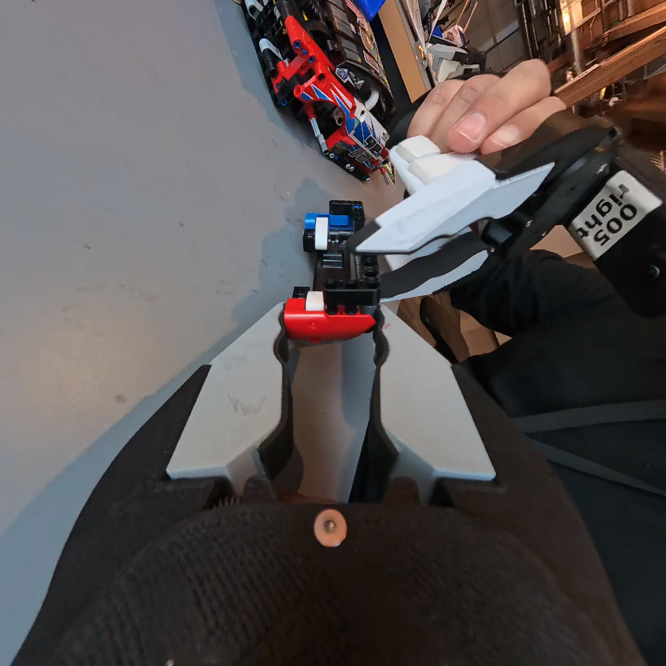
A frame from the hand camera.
Seen from the camera, the spot at (597, 102) lies at a depth of 160.2 inches.
As far as I can tell, the spot at (570, 101) is 127.4 inches from the camera.
Measured from the camera, the farther of the spot at (154, 450) and the spot at (352, 257) is the spot at (352, 257).
Between the spot at (562, 104) and the spot at (347, 110), the distance is 6.3 inches.
The spot at (562, 104) and the spot at (347, 110) differ in depth, and the closer of them is the spot at (562, 104).
The spot at (215, 176) is at a depth of 6.2 inches.
